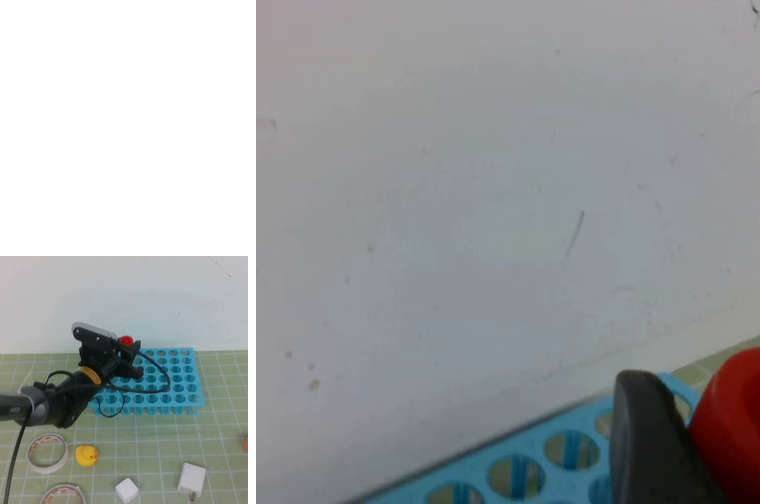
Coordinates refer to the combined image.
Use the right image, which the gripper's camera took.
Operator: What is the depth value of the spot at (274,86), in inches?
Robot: About 9.0 inches
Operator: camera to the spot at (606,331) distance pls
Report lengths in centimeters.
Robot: About 38.9 centimeters
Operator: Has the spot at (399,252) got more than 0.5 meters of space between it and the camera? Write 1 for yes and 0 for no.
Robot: 0
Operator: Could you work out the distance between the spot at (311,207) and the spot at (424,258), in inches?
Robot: About 2.3 inches
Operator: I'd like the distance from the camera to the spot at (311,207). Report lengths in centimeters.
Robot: About 25.2 centimeters
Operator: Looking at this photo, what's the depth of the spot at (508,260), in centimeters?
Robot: About 32.0 centimeters
